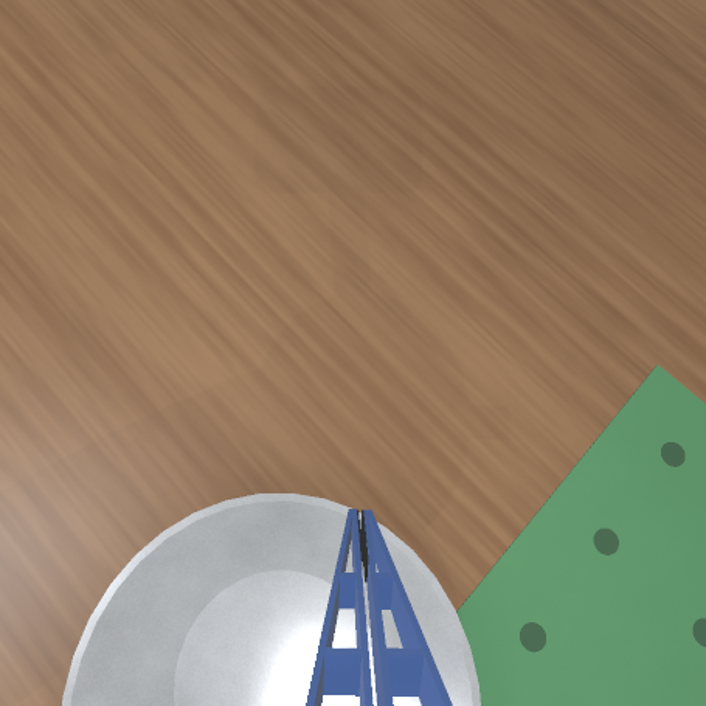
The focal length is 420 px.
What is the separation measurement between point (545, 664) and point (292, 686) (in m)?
0.103

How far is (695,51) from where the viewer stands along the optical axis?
24.9 centimetres

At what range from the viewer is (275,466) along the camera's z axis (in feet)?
0.599

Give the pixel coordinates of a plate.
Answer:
(239, 658)

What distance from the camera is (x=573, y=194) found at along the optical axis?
0.223 metres

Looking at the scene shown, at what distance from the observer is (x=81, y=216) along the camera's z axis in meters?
0.205

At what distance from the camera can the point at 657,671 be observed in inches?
6.77

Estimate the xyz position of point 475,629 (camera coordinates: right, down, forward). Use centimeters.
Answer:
(5.0, 11.4, 17.1)

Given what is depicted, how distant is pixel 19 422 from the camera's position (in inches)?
7.10

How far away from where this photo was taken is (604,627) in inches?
6.87

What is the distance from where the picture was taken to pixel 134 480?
0.582ft

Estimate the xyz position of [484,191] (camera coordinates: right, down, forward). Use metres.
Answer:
(0.068, -0.083, 0.221)

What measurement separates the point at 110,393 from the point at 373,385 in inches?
4.76
